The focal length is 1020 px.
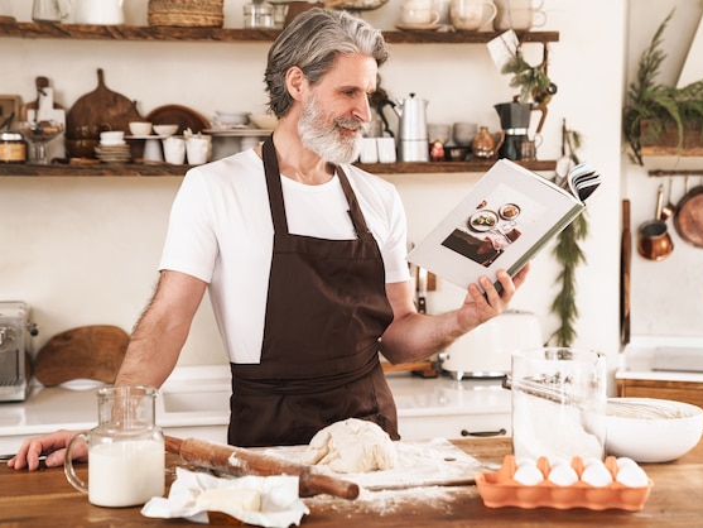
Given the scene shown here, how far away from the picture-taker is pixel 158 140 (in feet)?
12.8

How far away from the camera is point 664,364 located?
431cm

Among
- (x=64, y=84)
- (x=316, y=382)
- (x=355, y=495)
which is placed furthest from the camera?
(x=64, y=84)

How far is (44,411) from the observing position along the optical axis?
360 centimetres

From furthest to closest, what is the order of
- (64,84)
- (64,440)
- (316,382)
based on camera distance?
(64,84)
(316,382)
(64,440)

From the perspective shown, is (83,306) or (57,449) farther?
(83,306)

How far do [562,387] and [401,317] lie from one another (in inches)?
42.2

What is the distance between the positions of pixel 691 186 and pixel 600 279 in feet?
2.28

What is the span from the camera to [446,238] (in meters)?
2.41

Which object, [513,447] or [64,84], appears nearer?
[513,447]

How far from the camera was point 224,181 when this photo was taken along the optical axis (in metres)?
2.69

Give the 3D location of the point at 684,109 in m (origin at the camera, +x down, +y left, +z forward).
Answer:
(-0.64, -1.37, 4.23)

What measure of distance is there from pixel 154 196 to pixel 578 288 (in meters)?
1.80

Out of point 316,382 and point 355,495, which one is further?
point 316,382

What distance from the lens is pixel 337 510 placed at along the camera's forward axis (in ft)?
5.74

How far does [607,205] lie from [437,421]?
1.29 metres

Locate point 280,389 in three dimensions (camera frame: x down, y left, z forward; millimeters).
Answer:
(318, 179, 2589)

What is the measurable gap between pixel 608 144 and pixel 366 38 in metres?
1.90

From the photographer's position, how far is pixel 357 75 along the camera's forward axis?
108 inches

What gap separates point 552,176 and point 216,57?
1480mm

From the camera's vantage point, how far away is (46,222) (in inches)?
158

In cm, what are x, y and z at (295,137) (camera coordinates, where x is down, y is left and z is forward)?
(-35, 15, 281)

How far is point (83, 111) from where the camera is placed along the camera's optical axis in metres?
3.97
